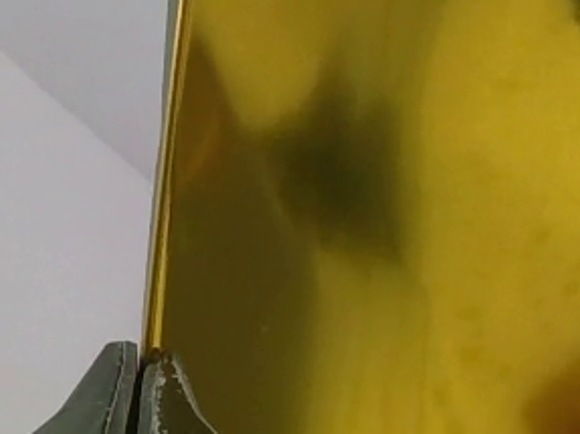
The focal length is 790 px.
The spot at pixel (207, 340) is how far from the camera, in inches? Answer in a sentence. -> The spot at pixel (207, 340) lies at roughly 6.2 in from the camera.
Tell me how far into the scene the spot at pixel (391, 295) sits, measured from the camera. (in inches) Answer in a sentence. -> In camera coordinates, the spot at pixel (391, 295) has a depth of 7.0 in.
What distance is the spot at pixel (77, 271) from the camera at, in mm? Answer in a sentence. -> The depth of the spot at pixel (77, 271) is 774 mm.
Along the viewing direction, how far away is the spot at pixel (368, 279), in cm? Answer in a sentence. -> Looking through the camera, the spot at pixel (368, 279) is about 17.4 cm away.
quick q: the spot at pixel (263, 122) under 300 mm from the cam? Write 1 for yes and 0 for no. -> 1
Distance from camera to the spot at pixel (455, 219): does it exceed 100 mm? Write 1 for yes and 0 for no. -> 1
